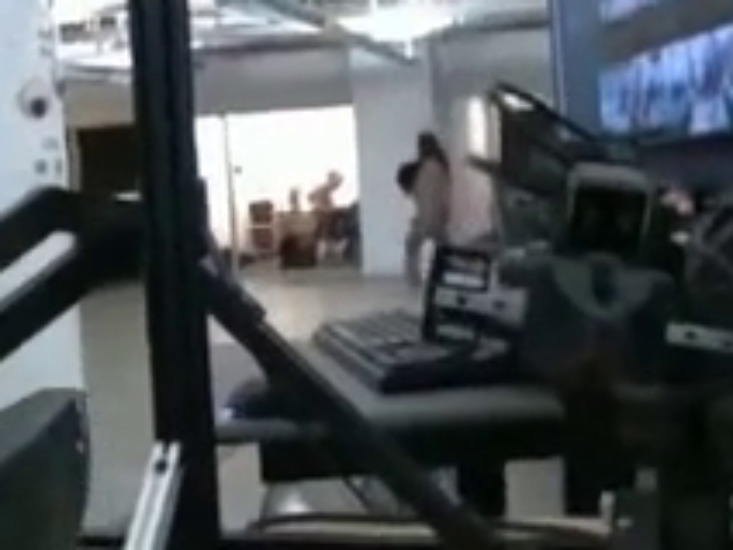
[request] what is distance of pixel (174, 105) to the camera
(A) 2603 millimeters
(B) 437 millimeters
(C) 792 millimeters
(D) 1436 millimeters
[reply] C
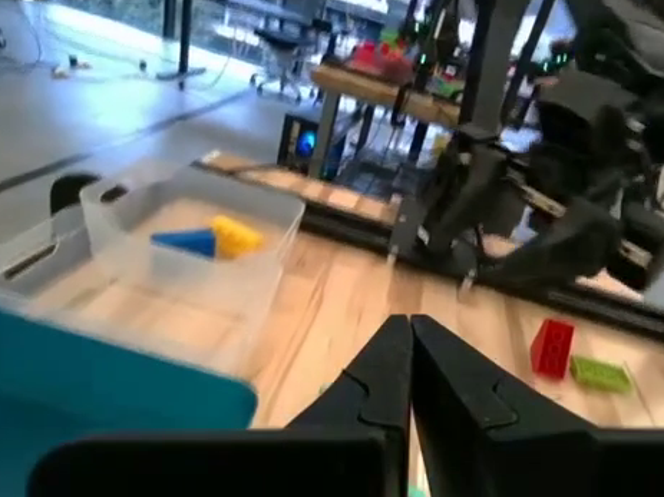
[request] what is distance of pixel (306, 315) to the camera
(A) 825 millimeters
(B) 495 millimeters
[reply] B
